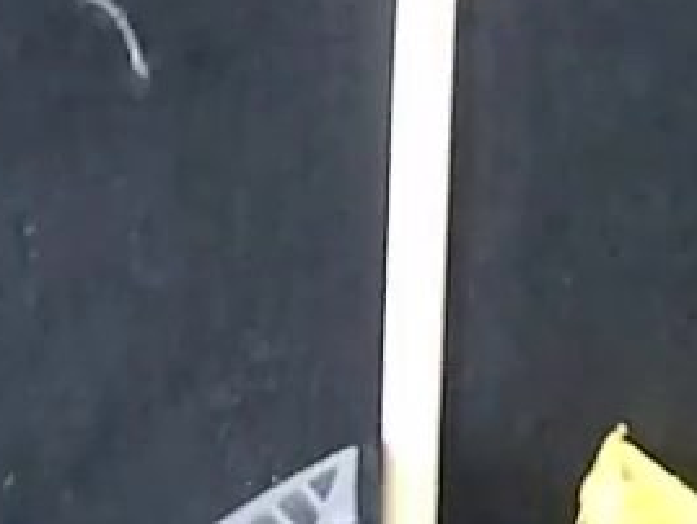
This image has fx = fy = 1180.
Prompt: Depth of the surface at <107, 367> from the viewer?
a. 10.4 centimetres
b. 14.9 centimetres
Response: b

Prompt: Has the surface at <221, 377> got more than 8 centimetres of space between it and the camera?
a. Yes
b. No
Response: a

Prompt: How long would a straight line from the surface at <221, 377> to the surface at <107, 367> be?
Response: 1.4 centimetres

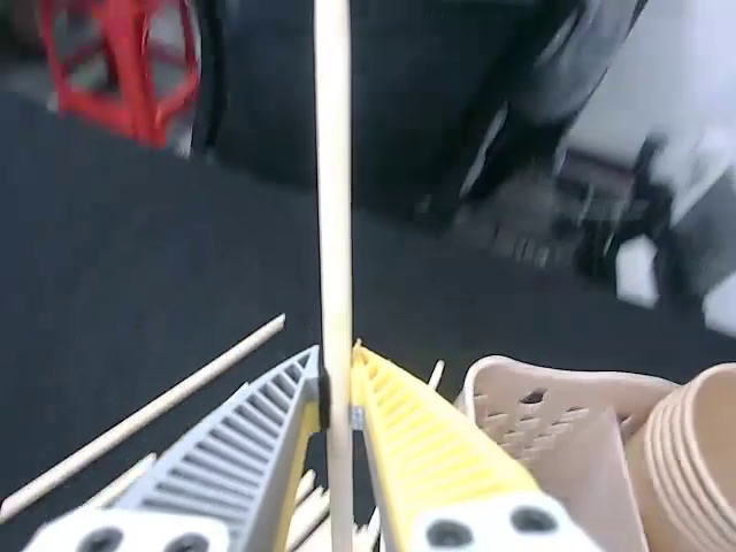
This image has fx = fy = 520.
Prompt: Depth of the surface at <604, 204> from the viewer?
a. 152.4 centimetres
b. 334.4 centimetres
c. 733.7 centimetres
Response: a

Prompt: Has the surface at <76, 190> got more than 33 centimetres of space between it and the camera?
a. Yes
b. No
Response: a

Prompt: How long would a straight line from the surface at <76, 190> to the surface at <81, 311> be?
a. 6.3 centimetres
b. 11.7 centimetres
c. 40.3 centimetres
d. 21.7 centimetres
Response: b

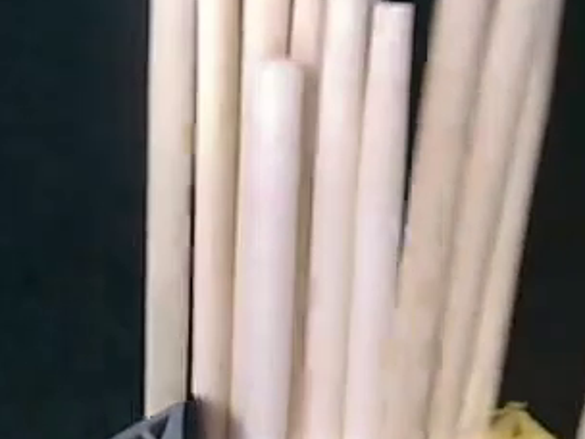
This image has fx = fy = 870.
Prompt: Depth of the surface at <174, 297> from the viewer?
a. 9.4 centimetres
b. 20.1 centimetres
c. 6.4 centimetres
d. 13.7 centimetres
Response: d

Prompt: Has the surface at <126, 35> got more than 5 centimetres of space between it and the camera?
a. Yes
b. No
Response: a

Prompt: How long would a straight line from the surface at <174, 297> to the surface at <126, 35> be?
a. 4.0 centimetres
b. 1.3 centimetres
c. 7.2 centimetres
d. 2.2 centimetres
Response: a

